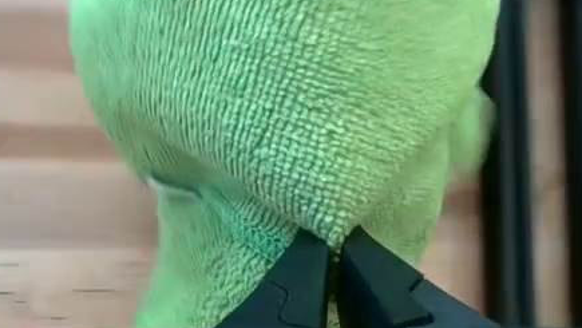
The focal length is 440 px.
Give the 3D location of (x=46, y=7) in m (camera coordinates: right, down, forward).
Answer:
(-0.128, -0.082, 0.228)

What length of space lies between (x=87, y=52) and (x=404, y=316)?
118 millimetres

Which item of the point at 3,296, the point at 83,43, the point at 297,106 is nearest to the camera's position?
the point at 297,106

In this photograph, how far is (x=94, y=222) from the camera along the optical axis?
0.223 m

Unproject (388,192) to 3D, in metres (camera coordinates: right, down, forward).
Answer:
(0.025, 0.007, 0.111)

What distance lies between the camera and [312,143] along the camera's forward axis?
10.3cm

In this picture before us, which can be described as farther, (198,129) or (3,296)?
(3,296)

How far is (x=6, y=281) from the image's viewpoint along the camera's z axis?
0.214 meters

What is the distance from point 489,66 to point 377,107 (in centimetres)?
18.3

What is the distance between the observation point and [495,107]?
255mm

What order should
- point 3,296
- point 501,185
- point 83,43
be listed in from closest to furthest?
point 83,43, point 3,296, point 501,185

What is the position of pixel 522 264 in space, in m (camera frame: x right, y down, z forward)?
(0.132, 0.057, 0.245)

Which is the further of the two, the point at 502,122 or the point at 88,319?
the point at 502,122

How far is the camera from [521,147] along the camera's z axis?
0.253m

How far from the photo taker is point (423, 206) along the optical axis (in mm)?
128

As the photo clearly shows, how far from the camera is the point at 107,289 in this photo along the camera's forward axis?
222mm

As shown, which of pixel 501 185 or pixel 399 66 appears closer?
pixel 399 66

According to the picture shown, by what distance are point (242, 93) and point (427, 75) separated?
0.162ft

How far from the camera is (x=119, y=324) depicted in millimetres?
221

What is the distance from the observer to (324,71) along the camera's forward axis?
0.106 metres

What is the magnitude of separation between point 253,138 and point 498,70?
20.2 cm

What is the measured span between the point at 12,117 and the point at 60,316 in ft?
0.340

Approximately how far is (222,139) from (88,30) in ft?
0.190
